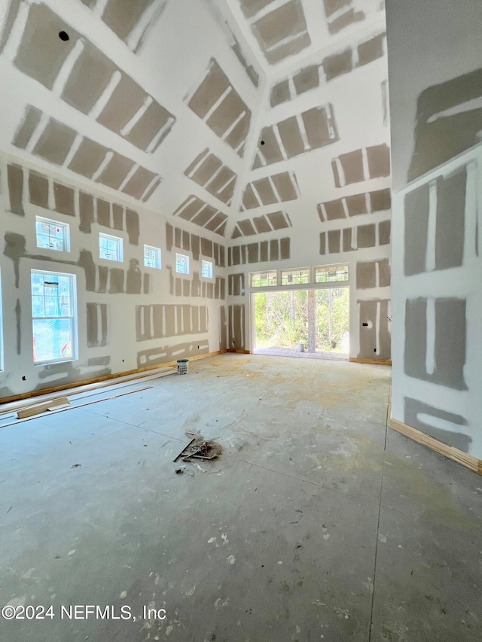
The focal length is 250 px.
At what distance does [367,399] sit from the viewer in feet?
13.1

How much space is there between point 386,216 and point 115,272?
6.89m

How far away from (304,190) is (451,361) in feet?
19.8

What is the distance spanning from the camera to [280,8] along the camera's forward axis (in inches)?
153

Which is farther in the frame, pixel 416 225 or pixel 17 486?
pixel 416 225

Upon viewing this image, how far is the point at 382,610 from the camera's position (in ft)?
3.71

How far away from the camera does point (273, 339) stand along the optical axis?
11.1 metres

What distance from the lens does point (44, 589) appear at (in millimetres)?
1251

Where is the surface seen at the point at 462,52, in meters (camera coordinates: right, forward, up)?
(1.60, 1.84, 1.95)

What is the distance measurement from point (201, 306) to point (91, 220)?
376 cm

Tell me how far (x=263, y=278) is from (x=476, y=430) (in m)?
7.09

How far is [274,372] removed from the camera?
5.95 meters

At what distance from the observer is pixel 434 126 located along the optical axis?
87.6 inches

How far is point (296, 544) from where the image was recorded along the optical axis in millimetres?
1472

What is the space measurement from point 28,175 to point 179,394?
441 centimetres

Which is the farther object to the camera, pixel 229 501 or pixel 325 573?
pixel 229 501

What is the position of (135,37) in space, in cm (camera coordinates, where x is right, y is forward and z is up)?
(-148, 359, 401)

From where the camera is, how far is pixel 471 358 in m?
2.20

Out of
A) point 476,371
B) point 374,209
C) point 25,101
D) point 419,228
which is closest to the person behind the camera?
point 476,371

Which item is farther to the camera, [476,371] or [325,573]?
[476,371]

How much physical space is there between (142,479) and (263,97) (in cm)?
685

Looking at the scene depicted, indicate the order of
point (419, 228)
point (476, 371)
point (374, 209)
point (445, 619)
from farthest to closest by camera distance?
1. point (374, 209)
2. point (419, 228)
3. point (476, 371)
4. point (445, 619)

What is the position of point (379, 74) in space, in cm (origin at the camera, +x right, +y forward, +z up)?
(247, 451, 437)
